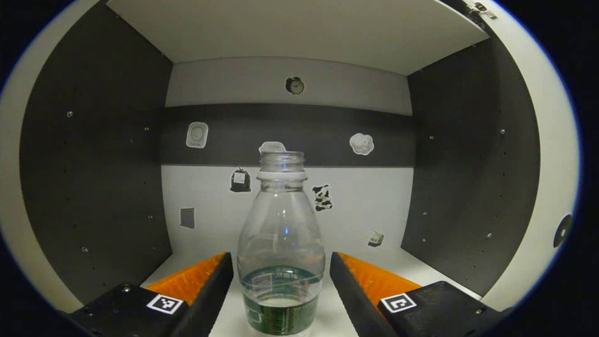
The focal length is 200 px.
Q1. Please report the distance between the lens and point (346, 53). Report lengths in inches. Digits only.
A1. 11.5

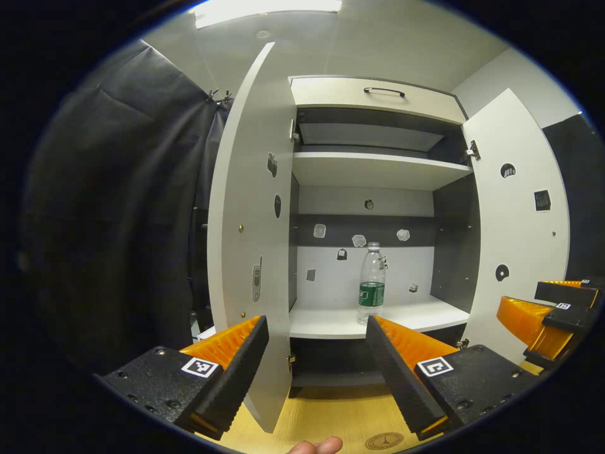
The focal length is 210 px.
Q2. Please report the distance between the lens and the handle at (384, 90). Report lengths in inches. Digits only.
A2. 15.9

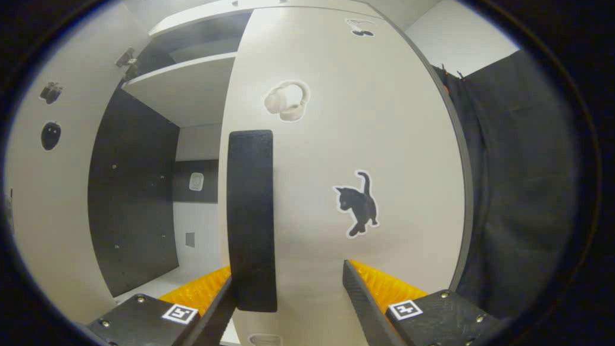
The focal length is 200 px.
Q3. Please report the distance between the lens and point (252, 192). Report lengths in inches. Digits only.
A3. 4.3

